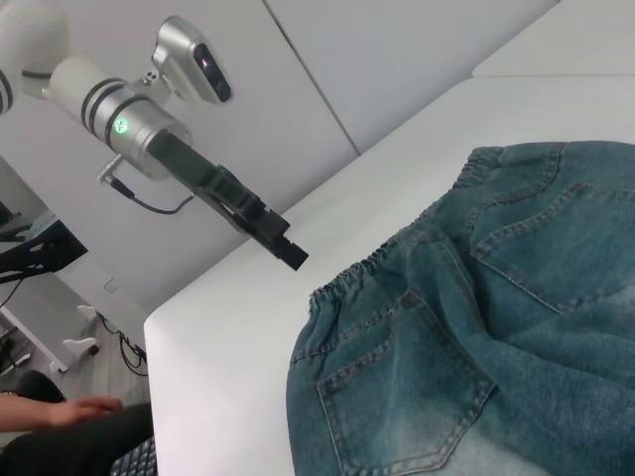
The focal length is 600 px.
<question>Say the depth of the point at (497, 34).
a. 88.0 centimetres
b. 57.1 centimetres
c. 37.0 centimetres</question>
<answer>a.</answer>
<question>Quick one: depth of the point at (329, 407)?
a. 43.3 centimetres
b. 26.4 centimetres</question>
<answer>a.</answer>
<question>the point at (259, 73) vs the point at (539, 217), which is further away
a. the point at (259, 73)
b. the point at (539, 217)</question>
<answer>a.</answer>
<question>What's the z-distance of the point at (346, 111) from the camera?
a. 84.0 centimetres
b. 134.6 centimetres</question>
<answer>a.</answer>
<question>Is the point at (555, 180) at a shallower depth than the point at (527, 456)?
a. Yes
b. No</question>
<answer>b.</answer>
